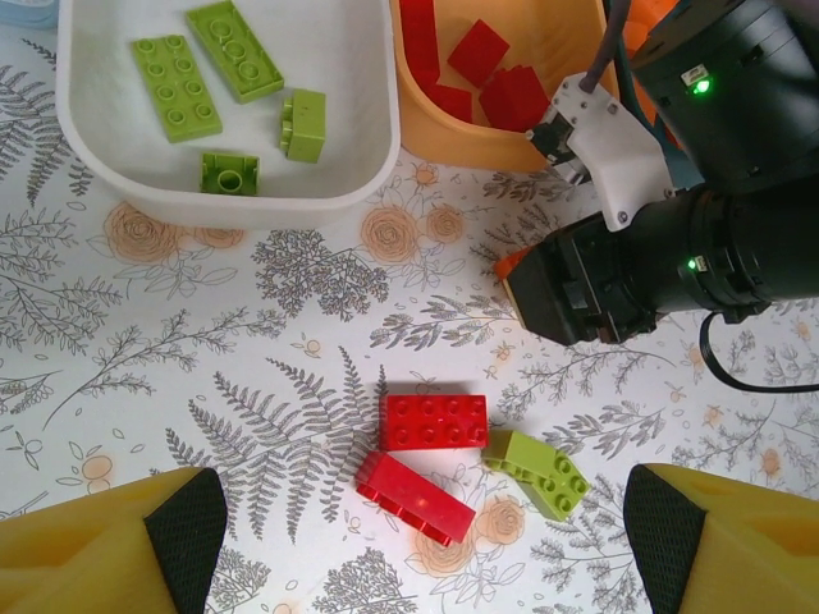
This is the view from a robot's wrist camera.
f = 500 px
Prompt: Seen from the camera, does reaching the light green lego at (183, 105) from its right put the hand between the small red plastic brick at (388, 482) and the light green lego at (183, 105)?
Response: Yes.

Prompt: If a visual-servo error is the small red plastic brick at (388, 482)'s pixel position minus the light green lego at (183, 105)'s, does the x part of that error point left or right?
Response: Right.

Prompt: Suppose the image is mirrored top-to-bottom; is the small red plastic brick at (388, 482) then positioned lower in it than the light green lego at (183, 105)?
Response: No.

